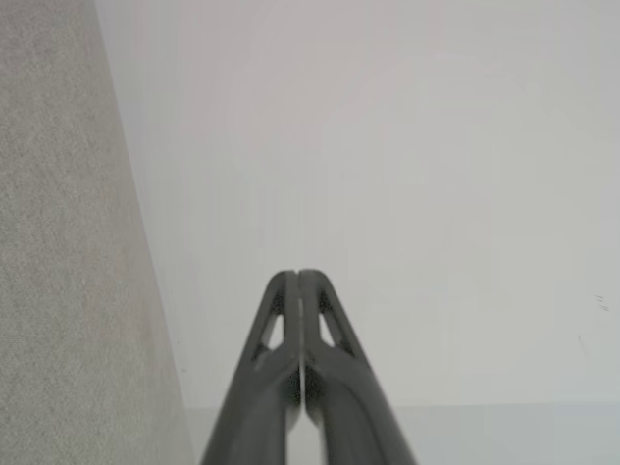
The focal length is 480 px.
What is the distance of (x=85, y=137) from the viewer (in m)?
0.312

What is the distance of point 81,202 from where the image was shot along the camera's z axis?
0.301m

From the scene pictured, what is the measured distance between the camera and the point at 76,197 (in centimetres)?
29.3

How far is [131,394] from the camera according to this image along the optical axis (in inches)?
14.58

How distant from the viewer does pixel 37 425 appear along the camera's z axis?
23.6cm

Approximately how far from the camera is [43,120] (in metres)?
0.258

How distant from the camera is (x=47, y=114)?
26.3 centimetres
